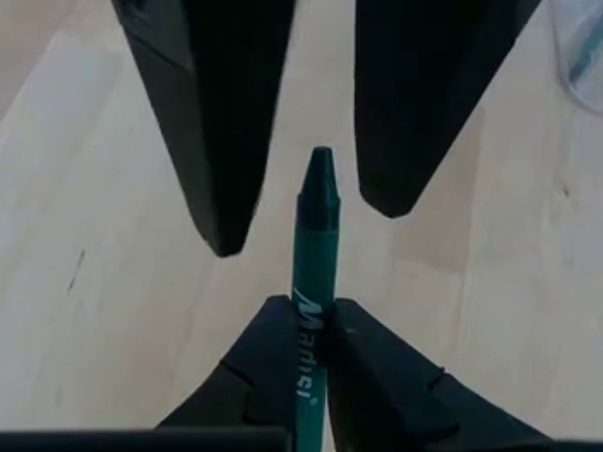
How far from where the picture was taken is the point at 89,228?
29.1 cm

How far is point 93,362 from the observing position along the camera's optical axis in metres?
0.265

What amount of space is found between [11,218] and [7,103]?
73mm

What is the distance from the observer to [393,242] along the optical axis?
33.5cm

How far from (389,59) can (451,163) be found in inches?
11.10

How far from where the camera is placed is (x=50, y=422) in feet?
0.819

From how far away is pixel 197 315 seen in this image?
0.287 m

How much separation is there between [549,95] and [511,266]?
14.9cm

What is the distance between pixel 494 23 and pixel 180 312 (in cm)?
23.3

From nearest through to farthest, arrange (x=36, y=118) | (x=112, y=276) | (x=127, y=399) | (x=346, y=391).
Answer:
(x=346, y=391), (x=127, y=399), (x=112, y=276), (x=36, y=118)

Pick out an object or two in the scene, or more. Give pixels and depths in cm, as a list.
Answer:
- dark green crayon (312, 257): 10.0 cm

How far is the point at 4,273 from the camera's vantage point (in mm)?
271

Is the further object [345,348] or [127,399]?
[127,399]

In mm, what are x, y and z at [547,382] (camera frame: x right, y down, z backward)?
(139, 89, -323)

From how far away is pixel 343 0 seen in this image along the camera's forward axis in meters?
0.406

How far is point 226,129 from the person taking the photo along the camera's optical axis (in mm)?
71

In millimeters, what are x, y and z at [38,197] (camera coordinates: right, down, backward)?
(-143, -15, -291)

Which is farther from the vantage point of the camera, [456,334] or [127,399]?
[456,334]
